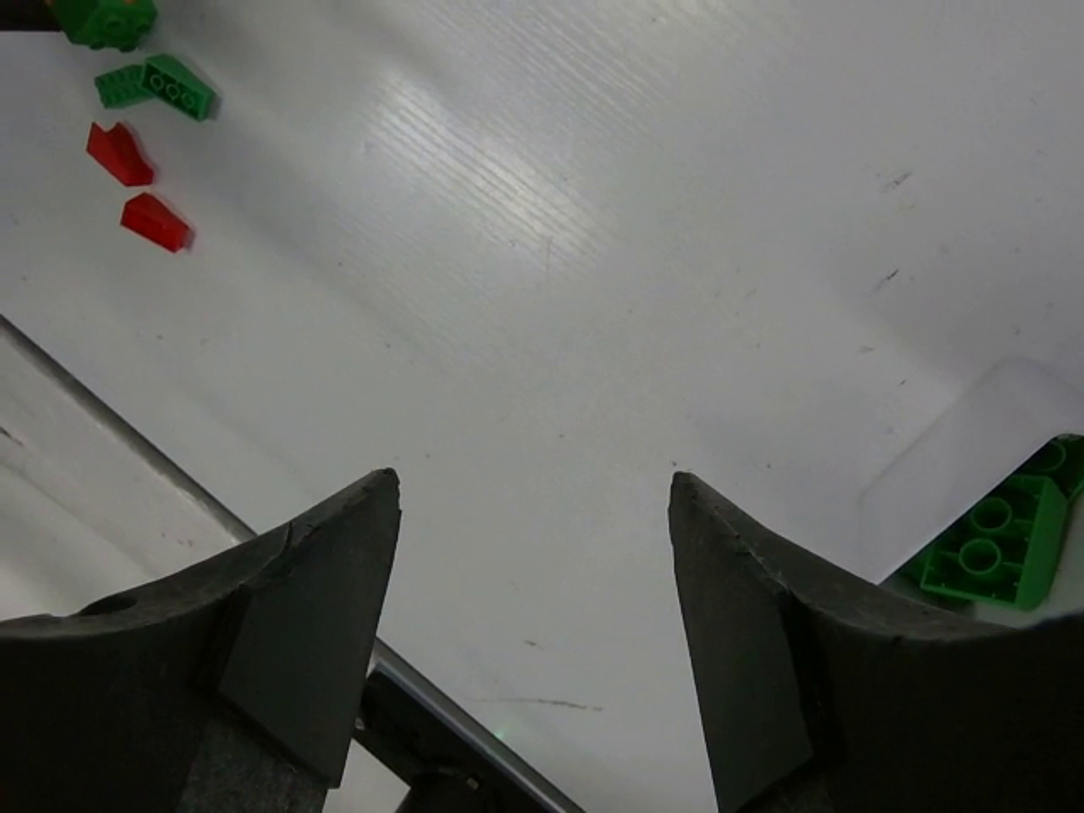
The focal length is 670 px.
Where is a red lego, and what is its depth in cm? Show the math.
Position in the image: (114, 148)
Opposite edges: (106, 168), (135, 139)
Span in pixels = √((135 - 106)² + (168 - 139)²) = 41 px
Actual span ≈ 2.3 cm
Distance from the camera = focal length · actual span / span in pixels = 670 · 2.3 / 41 = 37.6 cm
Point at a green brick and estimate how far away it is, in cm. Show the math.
Position in the image: (166, 77)
Opposite edges: (145, 65), (210, 104)
Span in pixels = √((210 - 145)² + (104 - 65)²) = 76 px
Actual span ≈ 3.8 cm
Distance from the camera = focal length · actual span / span in pixels = 670 · 3.8 / 76 = 33.5 cm
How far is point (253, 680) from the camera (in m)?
0.080
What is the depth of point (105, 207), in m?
0.397
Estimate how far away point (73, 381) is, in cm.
47.4
